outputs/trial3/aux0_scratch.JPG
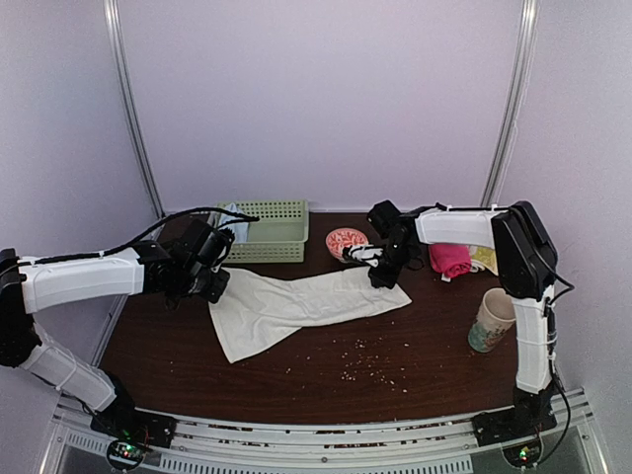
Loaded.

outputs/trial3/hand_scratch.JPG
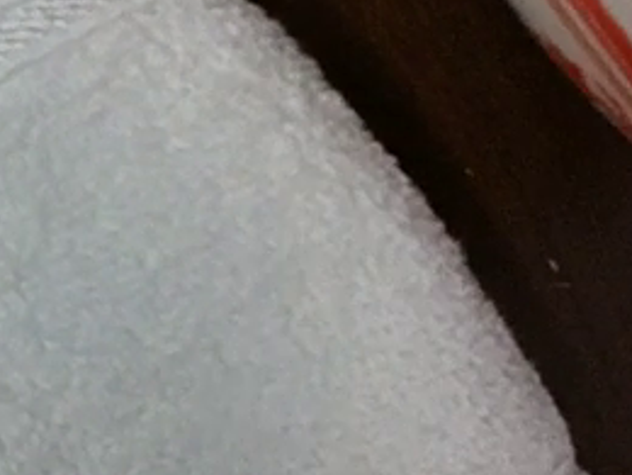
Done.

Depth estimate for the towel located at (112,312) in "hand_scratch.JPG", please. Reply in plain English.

About 9 centimeters from the camera.

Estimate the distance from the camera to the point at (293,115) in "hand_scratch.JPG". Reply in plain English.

About 9 centimeters from the camera.

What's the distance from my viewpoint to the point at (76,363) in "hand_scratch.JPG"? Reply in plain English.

The depth is 9 centimeters.

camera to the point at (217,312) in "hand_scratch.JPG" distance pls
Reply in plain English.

Its depth is about 9 centimeters.

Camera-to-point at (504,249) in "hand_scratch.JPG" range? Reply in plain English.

12 centimeters, roughly.

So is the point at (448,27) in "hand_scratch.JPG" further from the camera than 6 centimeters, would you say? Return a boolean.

True

